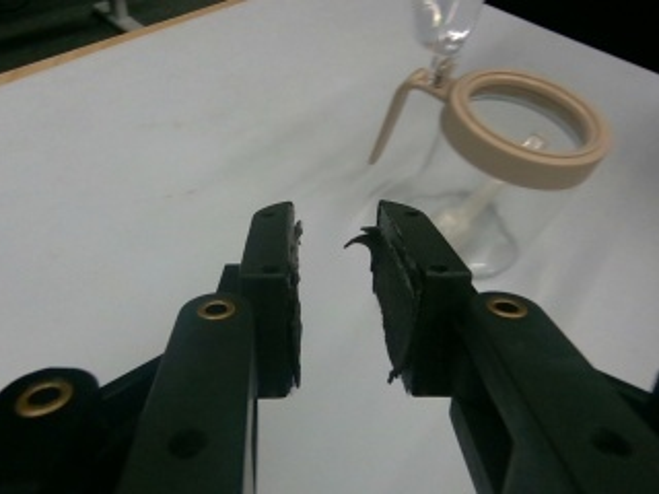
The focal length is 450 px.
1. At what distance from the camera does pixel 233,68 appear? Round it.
The distance from the camera to pixel 233,68 is 38 centimetres.
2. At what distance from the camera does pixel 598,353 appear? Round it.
The distance from the camera to pixel 598,353 is 26 centimetres.
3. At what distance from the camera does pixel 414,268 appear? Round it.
The distance from the camera to pixel 414,268 is 8 centimetres.
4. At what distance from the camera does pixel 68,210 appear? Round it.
The distance from the camera to pixel 68,210 is 26 centimetres.
